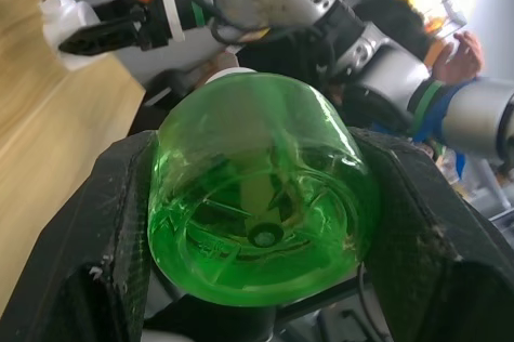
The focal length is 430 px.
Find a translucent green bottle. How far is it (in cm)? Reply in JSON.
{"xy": [265, 200], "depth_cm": 7.5}
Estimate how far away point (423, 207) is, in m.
0.064
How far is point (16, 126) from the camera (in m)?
0.390
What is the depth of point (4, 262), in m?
0.309
